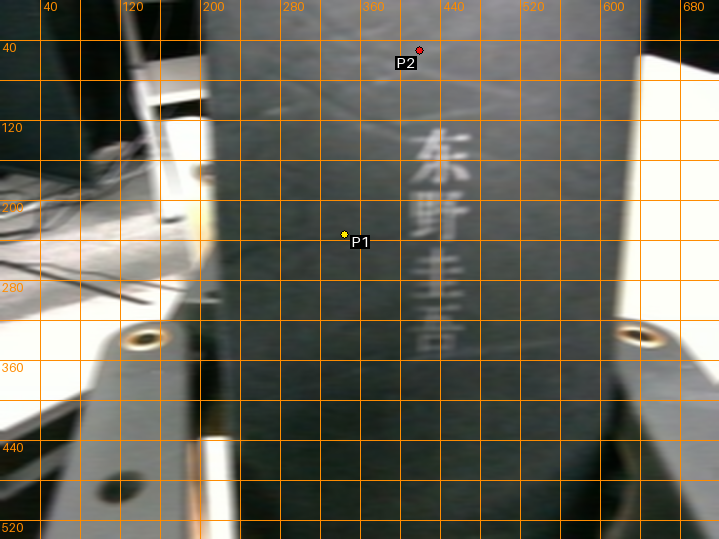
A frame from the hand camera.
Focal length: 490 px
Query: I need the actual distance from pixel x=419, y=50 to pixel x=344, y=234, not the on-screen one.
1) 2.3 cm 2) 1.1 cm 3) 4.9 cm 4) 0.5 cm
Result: 1)
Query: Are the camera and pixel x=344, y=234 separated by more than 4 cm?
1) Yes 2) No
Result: 1)
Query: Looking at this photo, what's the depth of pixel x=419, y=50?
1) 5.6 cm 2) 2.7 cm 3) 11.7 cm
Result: 1)
